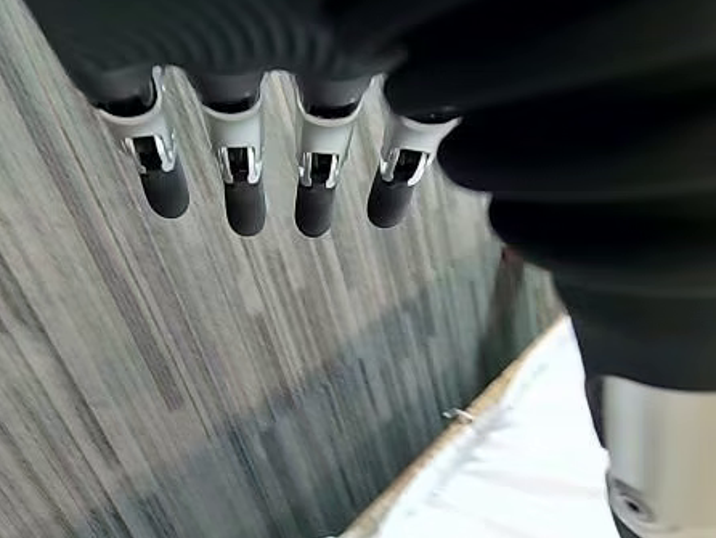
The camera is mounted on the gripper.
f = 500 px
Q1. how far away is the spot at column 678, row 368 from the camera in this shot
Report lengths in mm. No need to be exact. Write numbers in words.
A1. ninety millimetres

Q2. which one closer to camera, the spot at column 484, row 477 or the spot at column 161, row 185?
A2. the spot at column 161, row 185

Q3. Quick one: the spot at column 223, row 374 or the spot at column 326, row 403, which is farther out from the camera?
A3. the spot at column 326, row 403

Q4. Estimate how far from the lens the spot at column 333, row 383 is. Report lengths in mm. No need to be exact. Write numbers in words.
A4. one thousand fifty-one millimetres

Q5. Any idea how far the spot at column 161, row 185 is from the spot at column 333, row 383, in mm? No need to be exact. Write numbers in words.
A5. nine hundred thirty-two millimetres

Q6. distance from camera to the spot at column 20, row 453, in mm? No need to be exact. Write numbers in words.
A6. six hundred seventeen millimetres

